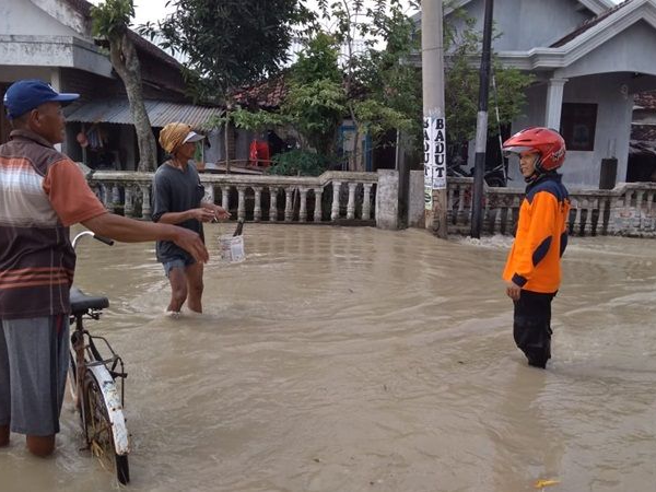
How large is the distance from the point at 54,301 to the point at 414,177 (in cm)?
796

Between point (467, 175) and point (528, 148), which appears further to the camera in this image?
point (467, 175)

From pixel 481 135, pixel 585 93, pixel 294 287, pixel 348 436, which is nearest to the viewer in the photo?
pixel 348 436

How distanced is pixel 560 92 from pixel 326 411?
35.8ft

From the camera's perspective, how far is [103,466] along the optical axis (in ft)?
10.1

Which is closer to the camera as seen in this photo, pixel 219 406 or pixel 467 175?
pixel 219 406

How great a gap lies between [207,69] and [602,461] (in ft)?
34.5

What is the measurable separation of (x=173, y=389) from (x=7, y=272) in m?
1.56

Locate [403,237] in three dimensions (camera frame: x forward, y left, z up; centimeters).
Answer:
(969, -117, 13)

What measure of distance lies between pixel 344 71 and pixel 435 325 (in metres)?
6.85

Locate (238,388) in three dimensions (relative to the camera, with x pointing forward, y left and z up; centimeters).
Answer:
(412, 58, -93)

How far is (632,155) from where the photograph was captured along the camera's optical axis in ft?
57.3

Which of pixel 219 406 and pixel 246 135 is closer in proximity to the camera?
pixel 219 406

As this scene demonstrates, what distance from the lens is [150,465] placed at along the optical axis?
315 cm

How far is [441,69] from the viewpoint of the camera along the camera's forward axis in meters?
9.45

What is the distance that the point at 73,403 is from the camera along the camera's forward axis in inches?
146

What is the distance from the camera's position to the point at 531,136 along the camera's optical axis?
13.7 feet

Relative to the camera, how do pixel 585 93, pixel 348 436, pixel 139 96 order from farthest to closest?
1. pixel 585 93
2. pixel 139 96
3. pixel 348 436

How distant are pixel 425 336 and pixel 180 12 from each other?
9.00 metres

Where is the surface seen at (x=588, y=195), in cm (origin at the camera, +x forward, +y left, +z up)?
(1095, -455, 89)

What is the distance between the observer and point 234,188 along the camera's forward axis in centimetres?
1058

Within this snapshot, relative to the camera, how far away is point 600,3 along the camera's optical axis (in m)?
14.0

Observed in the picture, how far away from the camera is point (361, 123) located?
10.7 m
